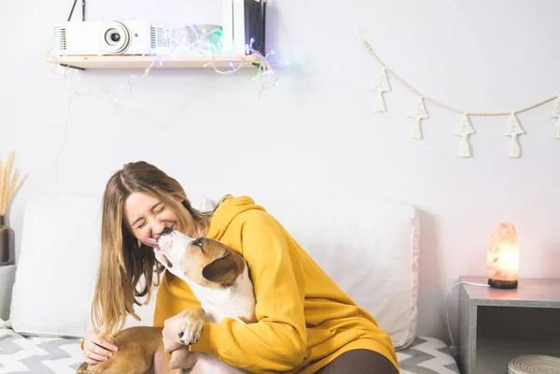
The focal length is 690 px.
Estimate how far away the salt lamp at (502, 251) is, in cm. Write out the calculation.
Opposite edges: (502, 222), (502, 288)
Physical size ~ 22.4 cm
Size in pixels = 288 - 222 = 66 px
Depth = focal length * physical size / size in pixels = 690 * 22.4 / 66 = 234.2 cm
